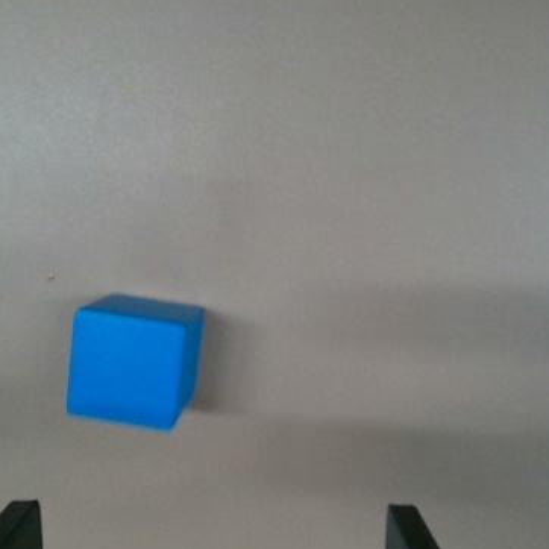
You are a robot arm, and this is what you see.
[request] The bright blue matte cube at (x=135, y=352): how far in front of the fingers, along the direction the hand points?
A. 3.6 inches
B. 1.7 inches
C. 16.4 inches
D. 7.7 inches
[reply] A.
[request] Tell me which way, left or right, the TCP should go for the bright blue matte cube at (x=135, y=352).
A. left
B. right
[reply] A.
